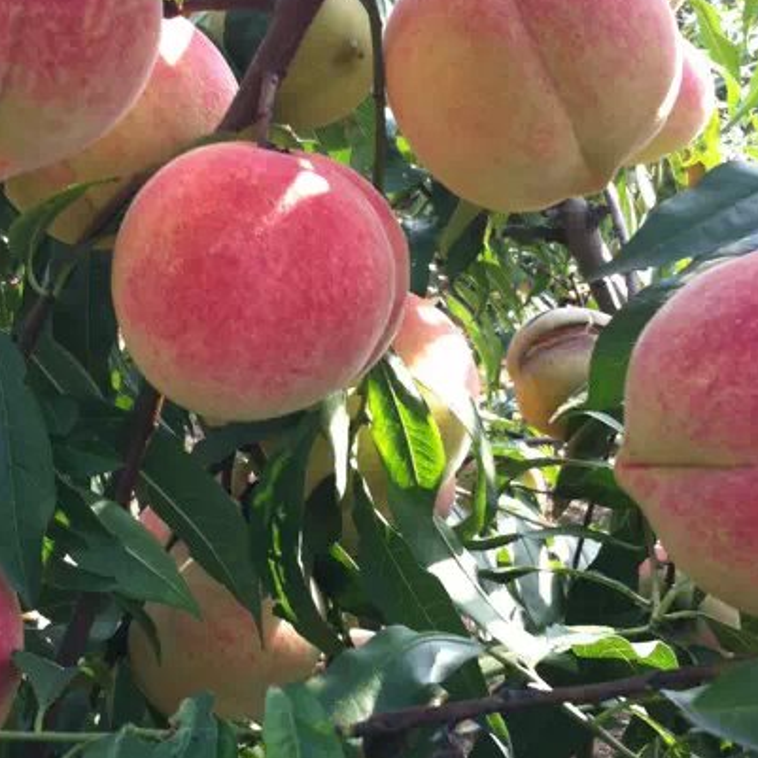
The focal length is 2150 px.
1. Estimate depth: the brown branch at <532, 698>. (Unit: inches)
23.2 inches
